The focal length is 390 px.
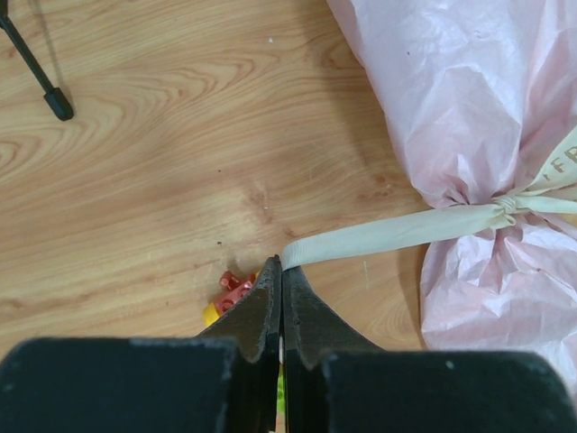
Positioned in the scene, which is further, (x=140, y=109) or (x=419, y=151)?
(x=140, y=109)

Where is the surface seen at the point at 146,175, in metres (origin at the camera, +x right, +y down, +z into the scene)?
(-0.106, -0.031, 0.289)

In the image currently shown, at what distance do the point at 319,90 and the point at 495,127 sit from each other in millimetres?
119

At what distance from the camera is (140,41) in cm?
27.7

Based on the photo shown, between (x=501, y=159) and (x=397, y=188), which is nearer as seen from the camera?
(x=501, y=159)

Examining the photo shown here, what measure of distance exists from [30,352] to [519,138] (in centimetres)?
25.0

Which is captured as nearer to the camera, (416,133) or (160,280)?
(416,133)

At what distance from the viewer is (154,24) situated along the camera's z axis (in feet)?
0.903

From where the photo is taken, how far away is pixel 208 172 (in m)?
0.289

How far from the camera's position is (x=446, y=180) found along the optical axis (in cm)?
23.5

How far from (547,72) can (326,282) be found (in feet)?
0.641

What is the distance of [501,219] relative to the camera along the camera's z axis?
23.0cm

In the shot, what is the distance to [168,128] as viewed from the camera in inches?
11.21

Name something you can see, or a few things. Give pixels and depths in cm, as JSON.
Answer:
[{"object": "tripod", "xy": [32, 63], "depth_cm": 25.5}]

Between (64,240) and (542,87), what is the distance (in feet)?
1.122

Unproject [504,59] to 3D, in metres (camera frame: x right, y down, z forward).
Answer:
(0.117, -0.086, 0.211)

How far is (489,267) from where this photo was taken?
262 millimetres

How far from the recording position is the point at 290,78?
280mm
